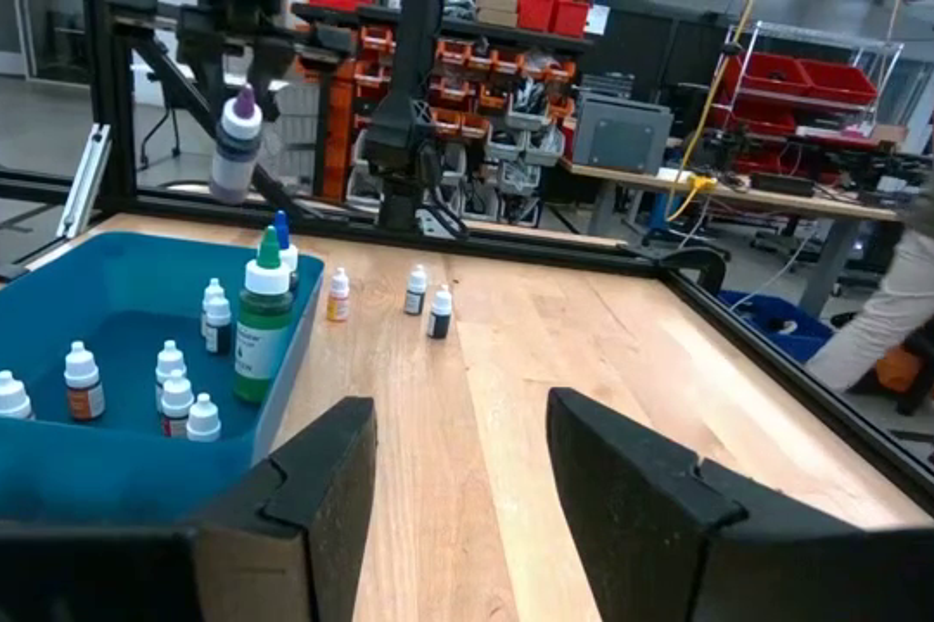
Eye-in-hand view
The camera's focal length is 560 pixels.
Does a tool sliding straight from the small white-capped bottle at <9, 389> to the taller green bottle at <265, 304> move toward the image's right edge?
[A] yes
[B] no
=> [A] yes
If the arm adds an item to the left end of the row formed by the taller green bottle at <265, 304> and the small white-capped bottle at <9, 389>, which one does it go next to, the taller green bottle at <265, 304> or the small white-capped bottle at <9, 389>?
[A] the small white-capped bottle
[B] the taller green bottle
=> [A] the small white-capped bottle
